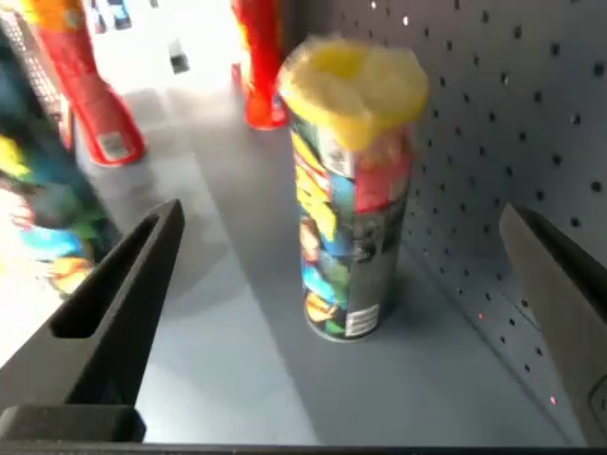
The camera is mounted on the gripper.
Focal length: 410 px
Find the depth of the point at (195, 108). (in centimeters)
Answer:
Looks like 58.9 cm.
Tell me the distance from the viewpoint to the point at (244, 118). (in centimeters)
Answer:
I'd say 55.9 cm.
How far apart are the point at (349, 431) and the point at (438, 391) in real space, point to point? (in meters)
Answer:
Roughly 0.072 m.
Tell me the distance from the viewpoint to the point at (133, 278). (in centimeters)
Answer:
9.1 cm, roughly.
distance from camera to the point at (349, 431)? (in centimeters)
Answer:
Depth: 28.7 cm.
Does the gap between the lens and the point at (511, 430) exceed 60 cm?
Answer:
Nope.
